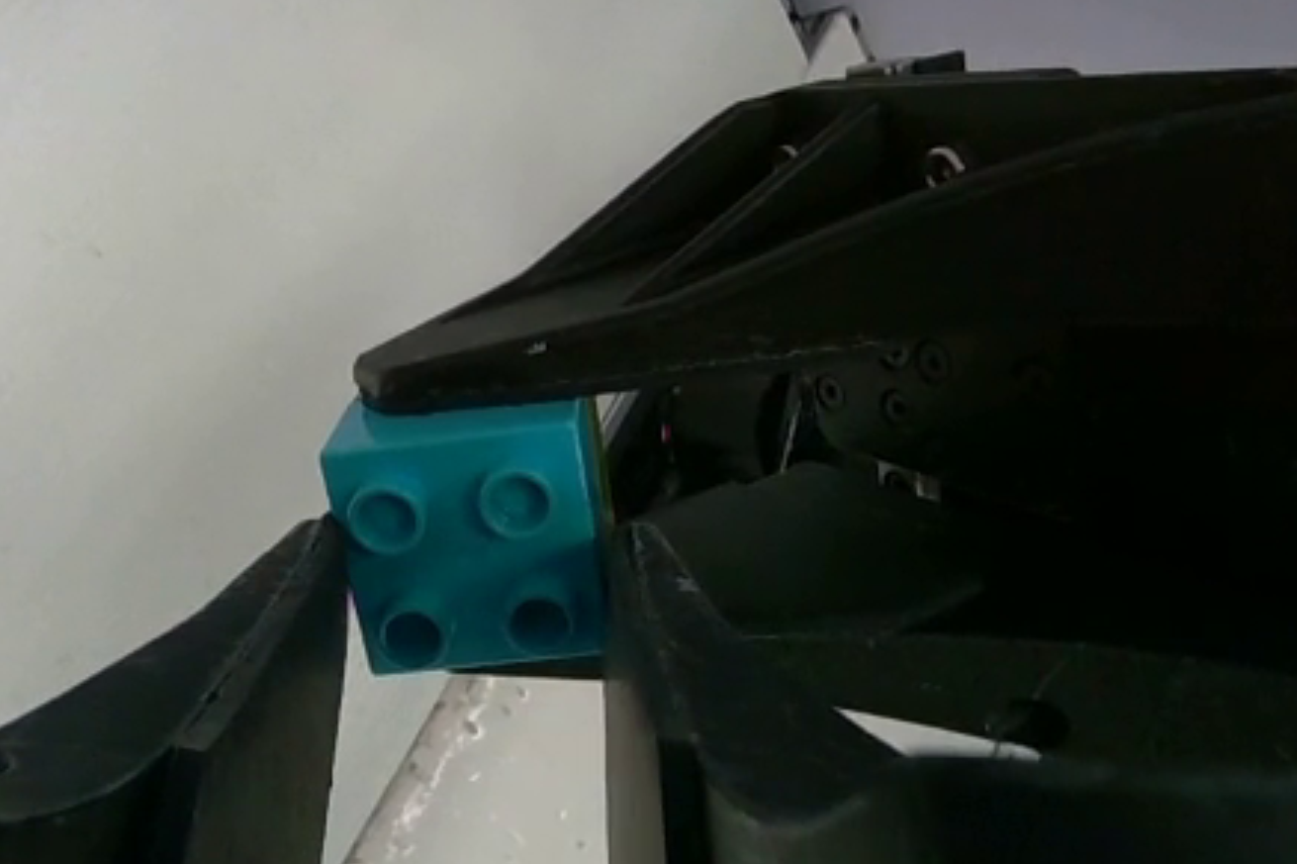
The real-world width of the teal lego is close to 1.2 inches.
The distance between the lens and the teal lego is 5.5 inches.
